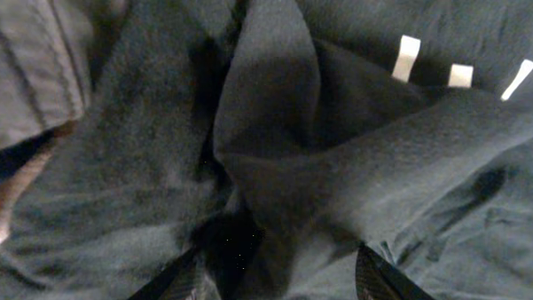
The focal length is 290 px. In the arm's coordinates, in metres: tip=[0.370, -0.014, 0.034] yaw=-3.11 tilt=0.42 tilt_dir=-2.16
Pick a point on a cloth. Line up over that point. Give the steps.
Cloth: pixel (254, 116)
Spot straight below the gripper: (257, 221)
Error right in the image ≈ -0.003 m
Error up in the image ≈ 0.048 m
Image right, in the arm's axes = (cos(yaw), sin(yaw)) = (cos(-3.11), sin(-3.11)) = (-1.000, -0.032)
Image up, in the arm's axes = (-sin(yaw), cos(yaw)) = (0.032, -1.000)
Move = error right · image right + error up · image up = -0.003 · (-1.000, -0.032) + 0.048 · (0.032, -1.000) = (0.005, -0.048) m
Goal = tip + move = (0.370, -0.014) + (0.005, -0.048) = (0.375, -0.062) m
Length of the move = √(0.005² + (-0.048)²) = 0.048 m
Lined up already (within 0.02 m)? 0.048 ≥ 0.02, so no
